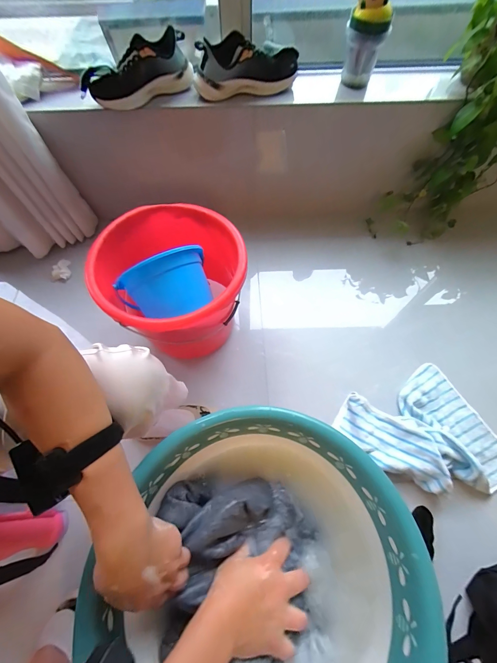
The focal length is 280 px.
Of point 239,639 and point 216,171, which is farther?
point 216,171

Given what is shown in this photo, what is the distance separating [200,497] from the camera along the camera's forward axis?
1.304 ft

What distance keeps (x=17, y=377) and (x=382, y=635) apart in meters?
0.50

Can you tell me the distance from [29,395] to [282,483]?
1.128ft

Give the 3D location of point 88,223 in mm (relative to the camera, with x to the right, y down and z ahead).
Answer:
(-567, -383, 994)

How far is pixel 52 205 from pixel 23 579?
990mm

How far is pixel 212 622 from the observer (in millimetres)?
299

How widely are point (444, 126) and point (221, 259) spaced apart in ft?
2.54

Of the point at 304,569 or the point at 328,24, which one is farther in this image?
the point at 328,24

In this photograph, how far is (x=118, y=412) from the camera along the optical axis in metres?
0.32

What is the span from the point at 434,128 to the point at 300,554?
1157mm

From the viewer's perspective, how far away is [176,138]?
886 mm

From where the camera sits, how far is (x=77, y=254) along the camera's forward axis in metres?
0.98

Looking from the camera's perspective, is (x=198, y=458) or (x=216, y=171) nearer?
(x=198, y=458)

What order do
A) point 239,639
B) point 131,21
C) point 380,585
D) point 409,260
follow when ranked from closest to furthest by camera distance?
point 239,639 < point 380,585 < point 131,21 < point 409,260

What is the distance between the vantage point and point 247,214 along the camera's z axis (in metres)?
1.14

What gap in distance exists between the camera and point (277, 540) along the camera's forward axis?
38.1 cm

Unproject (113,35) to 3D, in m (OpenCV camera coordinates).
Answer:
(-0.449, -0.986, 0.932)

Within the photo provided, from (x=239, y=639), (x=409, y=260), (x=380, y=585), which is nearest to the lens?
(x=239, y=639)

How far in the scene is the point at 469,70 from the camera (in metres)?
0.79

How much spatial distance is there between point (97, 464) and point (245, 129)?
0.98m

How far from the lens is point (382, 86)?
843 millimetres

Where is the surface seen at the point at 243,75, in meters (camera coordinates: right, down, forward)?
(-0.012, -0.674, 0.736)
